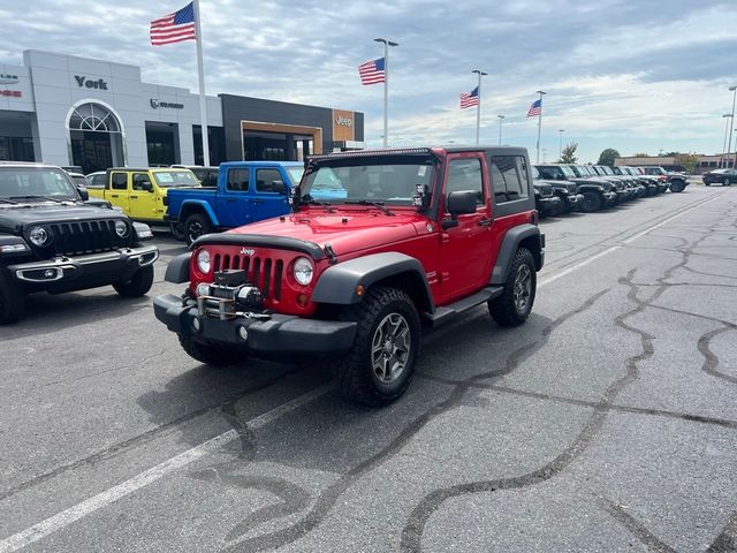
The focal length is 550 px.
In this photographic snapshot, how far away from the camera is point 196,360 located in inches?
189

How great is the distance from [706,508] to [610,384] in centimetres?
164

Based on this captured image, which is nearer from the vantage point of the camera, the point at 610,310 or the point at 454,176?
the point at 454,176

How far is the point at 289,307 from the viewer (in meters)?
3.70

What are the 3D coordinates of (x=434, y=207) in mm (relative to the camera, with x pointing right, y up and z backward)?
(551, 570, -4578)

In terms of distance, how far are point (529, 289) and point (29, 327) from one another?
570 cm

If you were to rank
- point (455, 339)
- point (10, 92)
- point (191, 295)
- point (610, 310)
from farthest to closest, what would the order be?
point (10, 92) > point (610, 310) > point (455, 339) > point (191, 295)

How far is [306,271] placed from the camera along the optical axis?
3.66 metres

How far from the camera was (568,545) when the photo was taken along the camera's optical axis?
8.27ft

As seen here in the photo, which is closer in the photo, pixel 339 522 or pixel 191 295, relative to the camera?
pixel 339 522

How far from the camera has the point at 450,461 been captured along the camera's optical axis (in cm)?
325

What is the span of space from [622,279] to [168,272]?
6.90 m

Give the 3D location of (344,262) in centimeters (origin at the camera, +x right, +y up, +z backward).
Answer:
(-16, 10, -375)

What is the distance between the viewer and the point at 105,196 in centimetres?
1530

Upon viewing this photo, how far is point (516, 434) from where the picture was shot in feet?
11.7

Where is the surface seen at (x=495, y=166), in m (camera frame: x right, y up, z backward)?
(1.31, 1.13, -5.68)

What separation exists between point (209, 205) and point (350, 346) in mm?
9080

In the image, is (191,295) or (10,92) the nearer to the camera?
(191,295)

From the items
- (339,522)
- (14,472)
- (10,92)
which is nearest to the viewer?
(339,522)

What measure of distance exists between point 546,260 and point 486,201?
215 inches

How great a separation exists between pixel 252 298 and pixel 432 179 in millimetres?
1910

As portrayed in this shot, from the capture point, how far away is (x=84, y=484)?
120 inches

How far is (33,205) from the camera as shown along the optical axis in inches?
287
